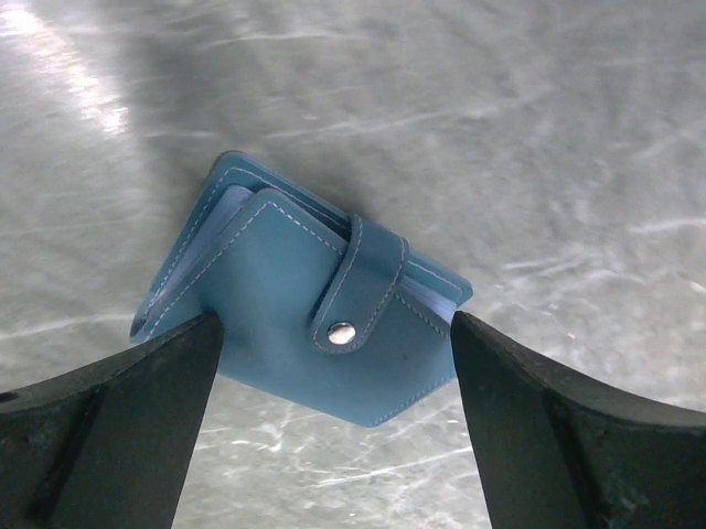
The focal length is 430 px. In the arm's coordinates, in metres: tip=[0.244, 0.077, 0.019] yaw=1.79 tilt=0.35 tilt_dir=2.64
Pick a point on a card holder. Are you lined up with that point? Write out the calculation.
Card holder: at (334, 313)
Spot straight below the gripper: (355, 321)
Error right in the image ≈ -0.009 m
Error up in the image ≈ 0.012 m
Image right, in the arm's axes = (cos(yaw), sin(yaw)) = (cos(1.79), sin(1.79)) = (-0.217, 0.976)
Image up, in the arm's axes = (-sin(yaw), cos(yaw)) = (-0.976, -0.217)
Move = error right · image right + error up · image up = -0.009 · (-0.217, 0.976) + 0.012 · (-0.976, -0.217) = (-0.010, -0.011) m
Goal = tip + move = (0.244, 0.077) + (-0.010, -0.011) = (0.234, 0.066) m
Distance to move = √((-0.010)² + (-0.011)²) = 0.015 m
Lined up (within 0.02 m)? 0.015 < 0.02, so yes
